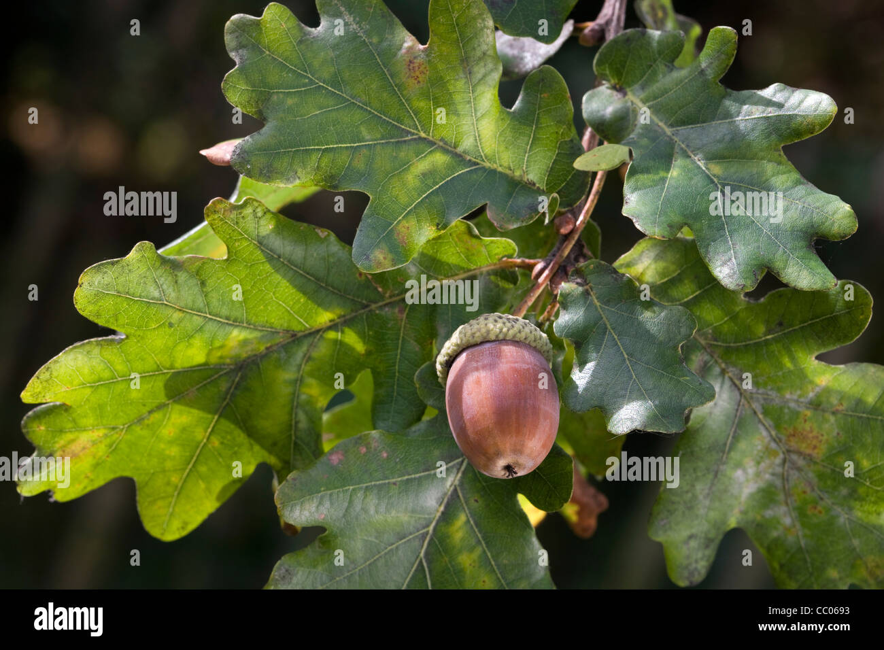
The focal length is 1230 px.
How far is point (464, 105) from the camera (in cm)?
21.8
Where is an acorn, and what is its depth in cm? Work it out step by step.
Location: (500, 394)
Edge pixels: (487, 314), (513, 475)
Size in pixels = √((513 − 487)² + (475 − 314)²) = 163 px
Real size ≈ 2.7 cm
Distance from the camera = focal length × real size / size in pixels = 1230 × 2.7 / 163 = 20.4 cm
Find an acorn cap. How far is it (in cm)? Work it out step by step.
Location: (491, 334)
Edge pixels: (439, 351), (539, 329)
Size in pixels = √((539 − 439)² + (351 − 329)²) = 102 px
Real size ≈ 1.8 cm
Distance from the camera = focal length × real size / size in pixels = 1230 × 1.8 / 102 = 21.7 cm
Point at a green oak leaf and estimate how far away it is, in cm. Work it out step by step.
Location: (238, 357)
Edge pixels: (32, 442), (513, 247)
Size in pixels = √((513 − 32)² + (442 − 247)²) = 519 px
Real size ≈ 9.5 cm
Distance from the camera = focal length × real size / size in pixels = 1230 × 9.5 / 519 = 22.5 cm
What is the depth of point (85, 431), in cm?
22.3
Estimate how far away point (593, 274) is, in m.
0.212
